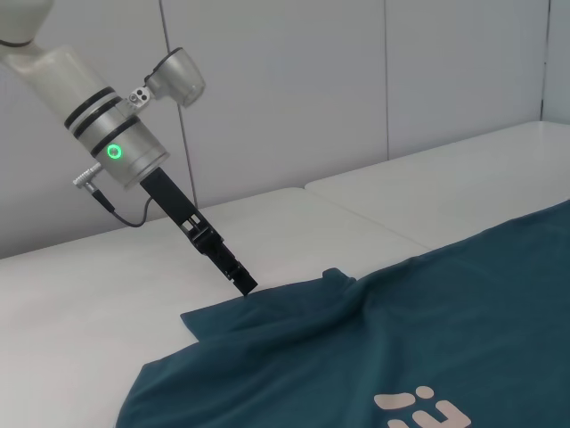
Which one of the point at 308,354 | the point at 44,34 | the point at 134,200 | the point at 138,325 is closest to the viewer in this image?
the point at 308,354

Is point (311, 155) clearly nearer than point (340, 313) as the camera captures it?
No

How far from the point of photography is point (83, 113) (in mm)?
472

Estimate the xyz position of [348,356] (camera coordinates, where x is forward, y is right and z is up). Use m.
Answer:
(0.465, 0.050, -0.120)

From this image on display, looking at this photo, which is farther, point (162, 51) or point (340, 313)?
point (162, 51)

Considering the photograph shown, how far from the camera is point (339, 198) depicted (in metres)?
0.862

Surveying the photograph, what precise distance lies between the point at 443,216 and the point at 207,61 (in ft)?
1.406

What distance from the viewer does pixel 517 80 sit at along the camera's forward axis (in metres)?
1.118

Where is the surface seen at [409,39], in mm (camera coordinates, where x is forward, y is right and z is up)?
(985, 215, 320)

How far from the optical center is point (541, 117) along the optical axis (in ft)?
3.848

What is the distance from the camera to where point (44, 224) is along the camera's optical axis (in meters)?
0.813

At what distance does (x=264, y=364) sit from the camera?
0.466 m

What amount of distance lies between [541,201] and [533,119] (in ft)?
1.593

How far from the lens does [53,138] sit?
0.784m

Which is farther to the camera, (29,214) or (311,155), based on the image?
(311,155)

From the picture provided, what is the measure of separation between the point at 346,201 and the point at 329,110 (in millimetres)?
201

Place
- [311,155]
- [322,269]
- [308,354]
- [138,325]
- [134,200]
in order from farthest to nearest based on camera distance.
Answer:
1. [311,155]
2. [134,200]
3. [322,269]
4. [138,325]
5. [308,354]

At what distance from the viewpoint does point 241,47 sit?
2.815ft

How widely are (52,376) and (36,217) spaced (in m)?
0.376

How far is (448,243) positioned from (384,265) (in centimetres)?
9.4

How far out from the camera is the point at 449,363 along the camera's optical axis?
0.448 metres

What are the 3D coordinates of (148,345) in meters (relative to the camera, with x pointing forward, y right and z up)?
(0.530, -0.139, -0.126)

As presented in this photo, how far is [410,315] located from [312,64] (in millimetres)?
538
